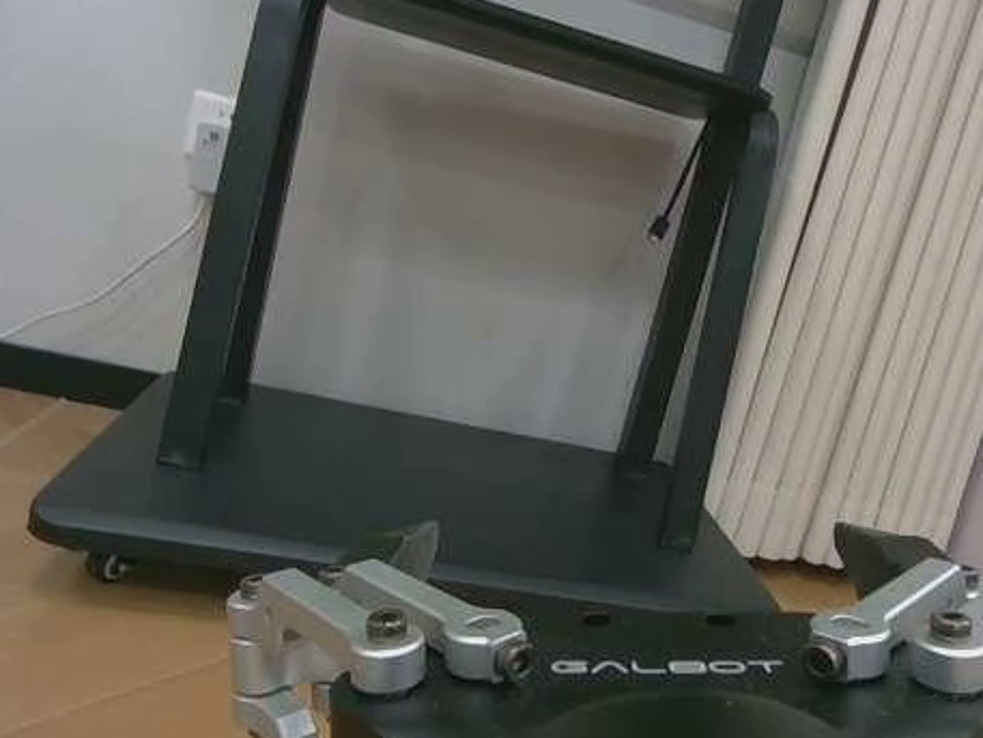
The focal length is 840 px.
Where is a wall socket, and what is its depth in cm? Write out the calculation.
Pixel: (211, 112)
Endpoints: (194, 187), (215, 95)
Size in the image = sqrt((215 - 194)^2 + (187 - 95)^2) = 94 px
Actual size ≈ 11.8 cm
Depth = focal length * actual size / size in the image = 840 * 11.8 / 94 = 105.4 cm
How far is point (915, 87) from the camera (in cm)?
103.2
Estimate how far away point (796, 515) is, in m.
1.079
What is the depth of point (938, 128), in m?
1.051
